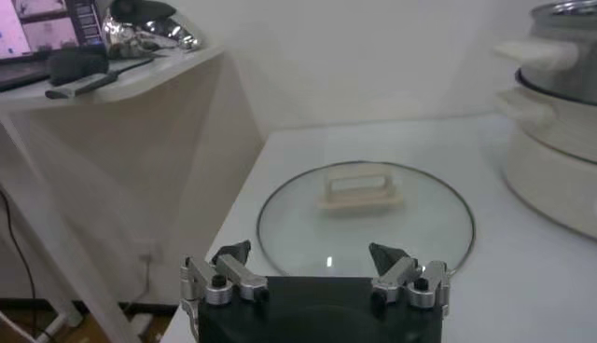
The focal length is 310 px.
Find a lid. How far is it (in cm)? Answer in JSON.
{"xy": [349, 205], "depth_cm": 39.2}
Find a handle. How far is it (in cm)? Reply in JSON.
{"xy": [527, 111], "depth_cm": 32.5}
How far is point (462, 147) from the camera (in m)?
0.530
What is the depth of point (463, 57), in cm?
58.9
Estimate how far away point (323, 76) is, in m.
0.644
